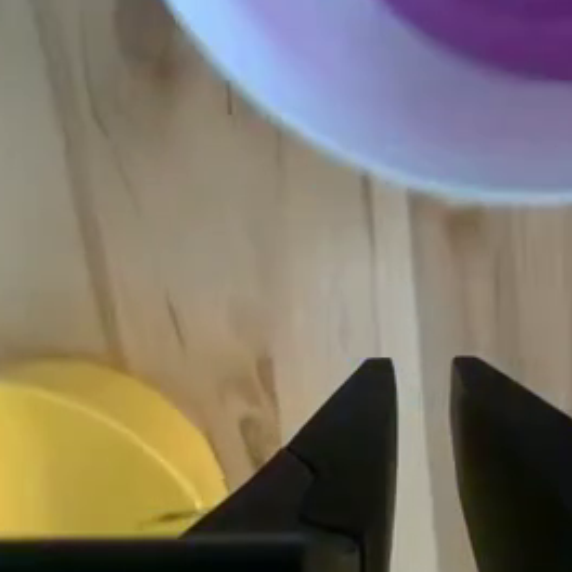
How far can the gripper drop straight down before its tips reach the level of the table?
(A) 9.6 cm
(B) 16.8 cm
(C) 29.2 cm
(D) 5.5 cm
A
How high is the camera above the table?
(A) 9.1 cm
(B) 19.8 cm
B
